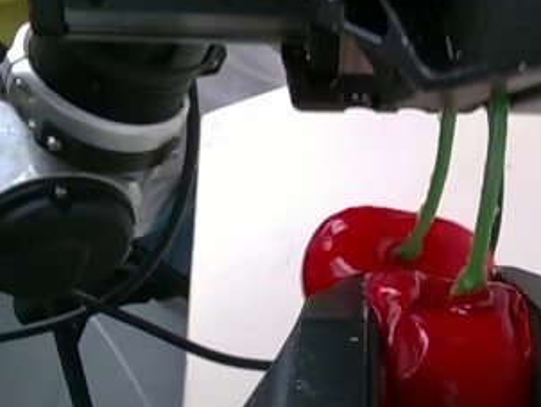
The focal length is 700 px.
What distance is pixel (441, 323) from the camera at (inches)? About 2.9 inches.
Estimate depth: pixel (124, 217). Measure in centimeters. About 27.8 centimeters.
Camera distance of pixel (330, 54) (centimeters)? About 12.9 centimeters.
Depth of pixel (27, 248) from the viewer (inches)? About 10.4 inches.
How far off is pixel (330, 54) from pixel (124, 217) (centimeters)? About 16.6 centimeters.
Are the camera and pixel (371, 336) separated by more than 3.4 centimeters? Yes.
